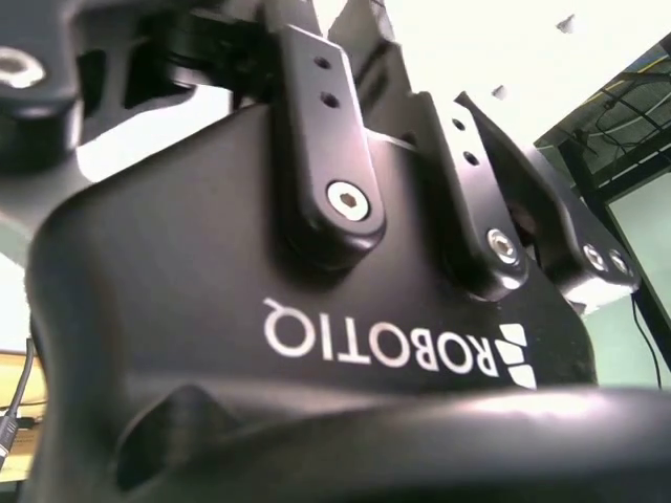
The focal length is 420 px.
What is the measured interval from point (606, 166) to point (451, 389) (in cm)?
154.9

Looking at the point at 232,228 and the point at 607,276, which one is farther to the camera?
the point at 607,276

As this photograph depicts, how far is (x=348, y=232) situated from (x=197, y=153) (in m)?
0.03

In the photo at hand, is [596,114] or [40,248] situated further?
[596,114]

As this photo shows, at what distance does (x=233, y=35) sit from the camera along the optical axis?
0.12 meters

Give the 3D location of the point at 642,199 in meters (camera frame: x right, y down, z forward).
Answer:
(0.890, -0.145, 1.181)

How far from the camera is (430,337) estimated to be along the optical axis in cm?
7.4

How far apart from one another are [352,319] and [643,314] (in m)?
1.49

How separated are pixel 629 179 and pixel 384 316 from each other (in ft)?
4.62

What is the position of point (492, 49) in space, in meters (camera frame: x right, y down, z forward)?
(0.067, -0.085, 0.175)

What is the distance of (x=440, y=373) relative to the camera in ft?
0.23

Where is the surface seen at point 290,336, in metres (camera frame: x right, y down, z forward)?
(-0.006, 0.013, 0.063)

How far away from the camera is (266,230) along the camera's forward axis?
0.07 metres

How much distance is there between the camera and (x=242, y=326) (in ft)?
0.20

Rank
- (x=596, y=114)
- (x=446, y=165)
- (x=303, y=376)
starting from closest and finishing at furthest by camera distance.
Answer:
(x=303, y=376)
(x=446, y=165)
(x=596, y=114)

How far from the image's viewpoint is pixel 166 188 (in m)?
0.07

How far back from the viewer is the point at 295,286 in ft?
0.22

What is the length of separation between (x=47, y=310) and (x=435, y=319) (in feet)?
0.20

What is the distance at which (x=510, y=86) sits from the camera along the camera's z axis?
187 mm

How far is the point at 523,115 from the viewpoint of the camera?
198 millimetres

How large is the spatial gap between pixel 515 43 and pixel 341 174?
0.14m

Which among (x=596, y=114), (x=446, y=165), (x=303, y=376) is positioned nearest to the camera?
(x=303, y=376)
